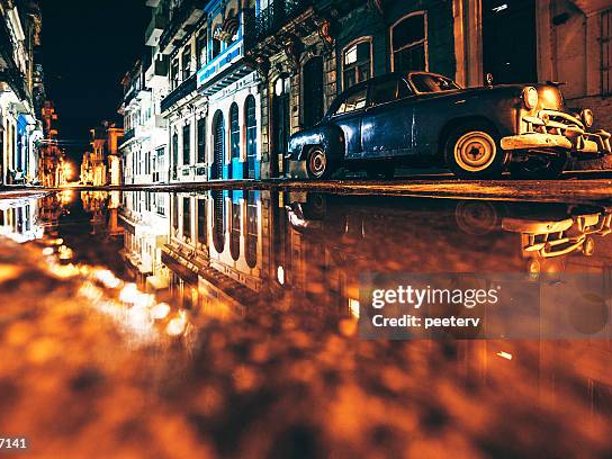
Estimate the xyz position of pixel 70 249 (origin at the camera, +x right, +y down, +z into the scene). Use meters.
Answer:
(-1.18, 0.10, 2.00)

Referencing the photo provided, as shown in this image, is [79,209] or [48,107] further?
[48,107]

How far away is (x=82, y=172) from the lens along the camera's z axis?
7254cm

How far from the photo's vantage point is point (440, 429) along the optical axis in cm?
57

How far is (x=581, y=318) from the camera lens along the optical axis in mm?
1000

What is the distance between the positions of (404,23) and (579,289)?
12.1 m

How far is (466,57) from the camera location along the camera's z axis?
9989 mm

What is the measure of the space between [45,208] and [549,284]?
5.34 metres

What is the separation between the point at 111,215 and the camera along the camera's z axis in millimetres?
4139

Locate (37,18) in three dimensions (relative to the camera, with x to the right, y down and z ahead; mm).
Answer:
(-20837, -16377, 30988)

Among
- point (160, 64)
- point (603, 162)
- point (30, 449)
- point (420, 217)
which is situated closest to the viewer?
point (30, 449)

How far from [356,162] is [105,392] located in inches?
283

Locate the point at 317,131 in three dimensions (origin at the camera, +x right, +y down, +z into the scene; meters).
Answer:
(0.23, -1.96, 8.08)

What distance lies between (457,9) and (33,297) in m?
11.5

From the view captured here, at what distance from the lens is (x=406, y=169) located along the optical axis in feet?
35.1

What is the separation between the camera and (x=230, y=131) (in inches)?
812

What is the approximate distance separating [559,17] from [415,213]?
8287mm

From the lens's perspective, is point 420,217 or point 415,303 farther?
point 420,217

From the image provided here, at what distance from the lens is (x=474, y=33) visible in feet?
32.4

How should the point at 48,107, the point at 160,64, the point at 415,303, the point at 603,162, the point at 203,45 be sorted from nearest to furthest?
the point at 415,303 → the point at 603,162 → the point at 203,45 → the point at 160,64 → the point at 48,107

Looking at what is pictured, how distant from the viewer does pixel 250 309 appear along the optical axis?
3.47 ft

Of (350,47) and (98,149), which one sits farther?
(98,149)

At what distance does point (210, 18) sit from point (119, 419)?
82.6 feet
